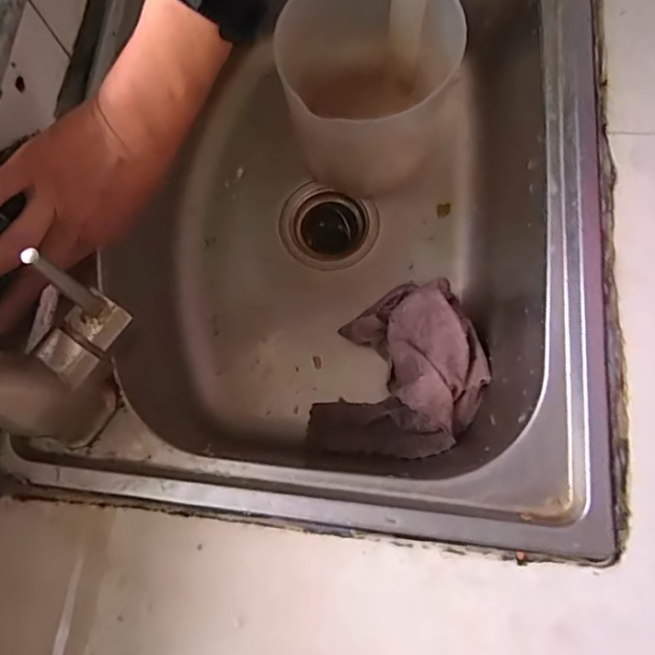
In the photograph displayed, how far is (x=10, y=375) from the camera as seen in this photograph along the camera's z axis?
0.276 metres

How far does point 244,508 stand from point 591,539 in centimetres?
21.1

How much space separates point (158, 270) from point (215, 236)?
7.8 centimetres

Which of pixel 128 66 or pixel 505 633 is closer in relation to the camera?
pixel 128 66

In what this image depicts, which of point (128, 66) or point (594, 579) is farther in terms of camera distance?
point (594, 579)

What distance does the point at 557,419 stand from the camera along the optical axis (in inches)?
14.46

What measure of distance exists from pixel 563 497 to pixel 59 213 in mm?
365

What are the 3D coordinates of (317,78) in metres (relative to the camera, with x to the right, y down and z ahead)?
(-0.011, -0.278, 0.585)

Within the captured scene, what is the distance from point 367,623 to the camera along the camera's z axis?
34.7 centimetres

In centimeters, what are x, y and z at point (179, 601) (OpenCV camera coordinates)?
(-9.4, 17.2, 35.1)

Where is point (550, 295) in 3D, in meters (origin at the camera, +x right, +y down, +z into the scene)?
(0.155, -0.023, 0.389)

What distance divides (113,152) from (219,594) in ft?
0.940

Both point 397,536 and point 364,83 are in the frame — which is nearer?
point 397,536

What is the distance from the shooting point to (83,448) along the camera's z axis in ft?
1.239

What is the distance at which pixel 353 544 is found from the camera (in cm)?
35.6

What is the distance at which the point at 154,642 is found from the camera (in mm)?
349

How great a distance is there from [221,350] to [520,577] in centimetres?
34.2

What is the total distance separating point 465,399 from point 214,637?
28.3cm

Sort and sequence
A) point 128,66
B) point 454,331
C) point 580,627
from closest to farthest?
point 128,66 → point 580,627 → point 454,331

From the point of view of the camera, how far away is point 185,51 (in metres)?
0.298

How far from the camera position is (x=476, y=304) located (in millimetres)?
539

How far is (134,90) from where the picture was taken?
0.309 metres

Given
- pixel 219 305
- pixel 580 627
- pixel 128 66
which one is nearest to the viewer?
pixel 128 66
